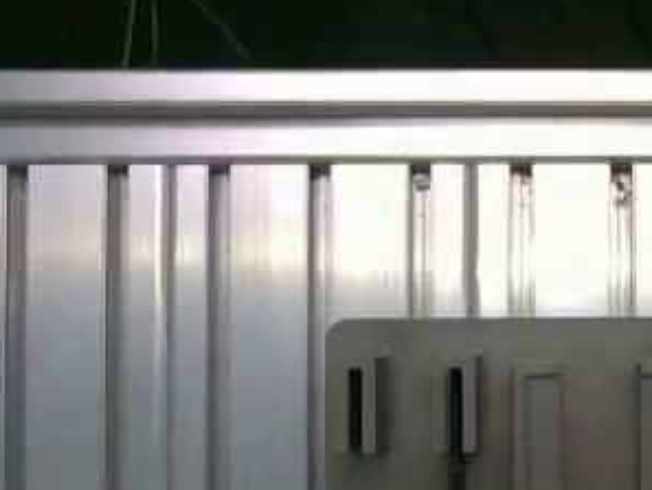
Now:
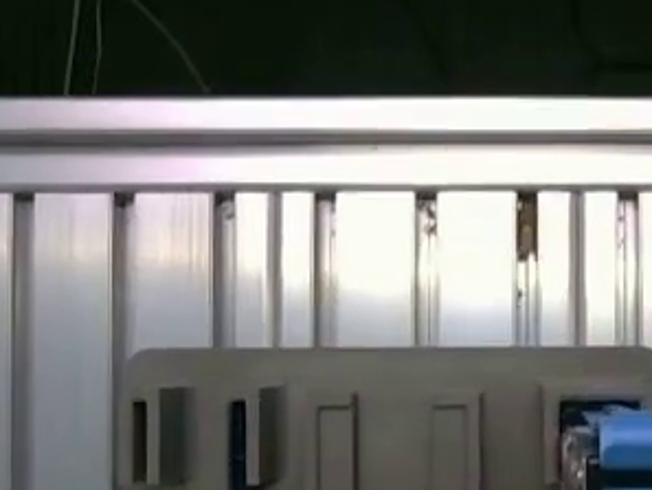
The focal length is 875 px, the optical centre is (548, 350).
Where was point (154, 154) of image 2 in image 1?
[348, 126]
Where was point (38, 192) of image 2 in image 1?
[234, 164]
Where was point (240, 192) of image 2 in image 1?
[436, 164]
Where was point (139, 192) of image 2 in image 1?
[335, 164]
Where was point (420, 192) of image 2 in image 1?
[615, 164]
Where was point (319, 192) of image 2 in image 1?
[514, 164]
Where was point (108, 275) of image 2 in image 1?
[305, 247]
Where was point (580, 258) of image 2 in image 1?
out of view
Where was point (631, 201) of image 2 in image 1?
out of view
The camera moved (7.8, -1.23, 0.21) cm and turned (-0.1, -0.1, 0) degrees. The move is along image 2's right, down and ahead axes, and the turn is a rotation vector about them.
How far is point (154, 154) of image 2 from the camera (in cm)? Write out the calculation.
Match in image 1: (348, 126)
Lens distortion: small
With the camera's turn undone = (348, 126) rotated by (0.1, 0.1, 0) degrees = (350, 124)
Parallax in x = 350 - 154 = 196 px
Pixels from centre = 350 - 548 = -198 px
Depth = (focal length × move right - pixels from centre × move ahead) / parallax = (875 × 7.8 - (-198) × 0.21) / 196 = (6825 - (-41.58)) / 196 = 6866.58 / 196 = 35.0 cm
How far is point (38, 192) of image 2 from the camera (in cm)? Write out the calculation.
Match in image 1: (234, 164)
Lens distortion: small
With the camera's turn undone = (234, 164) rotated by (0.1, 0.1, 0) degrees = (236, 163)
Parallax in x = 236 - 38 = 198 px
Pixels from centre = 236 - 548 = -312 px
Depth = (focal length × move right - pixels from centre × move ahead) / parallax = (875 × 7.8 - (-312) × 0.21) / 198 = (6825 - (-65.52)) / 198 = 6890.52 / 198 = 34.8 cm
